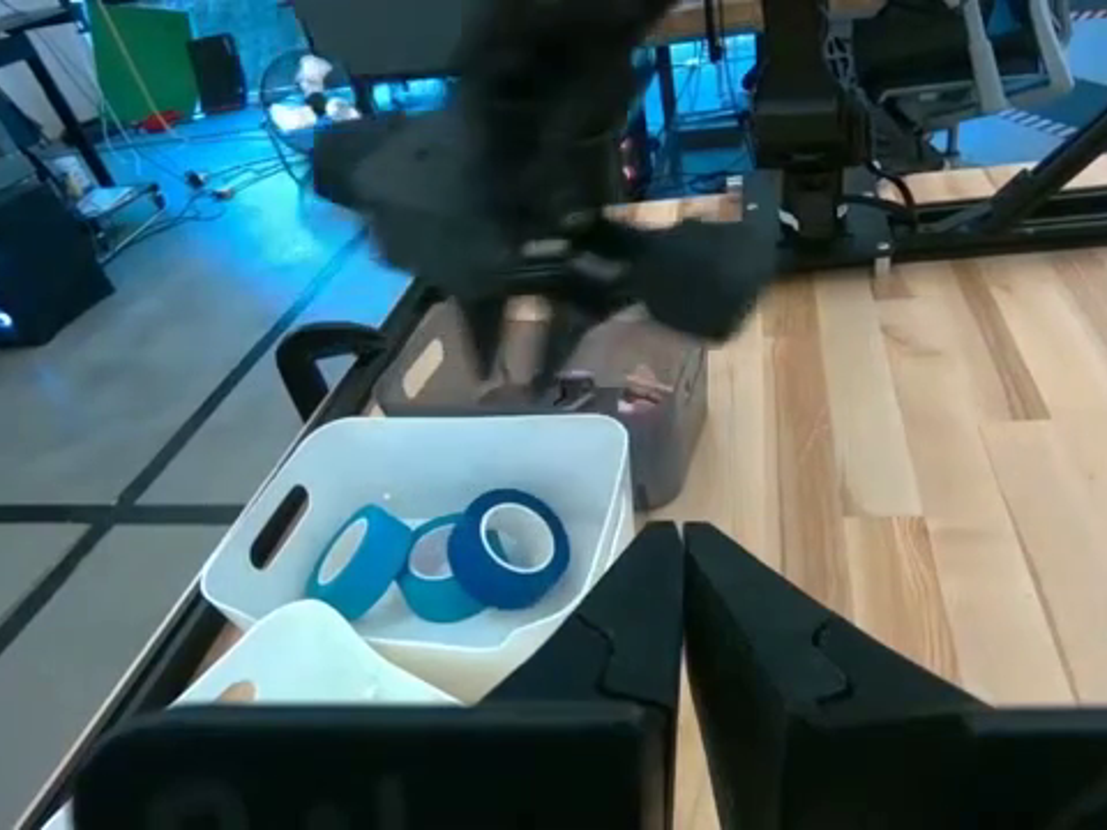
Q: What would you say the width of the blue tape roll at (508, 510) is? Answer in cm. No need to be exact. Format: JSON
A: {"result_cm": 6}
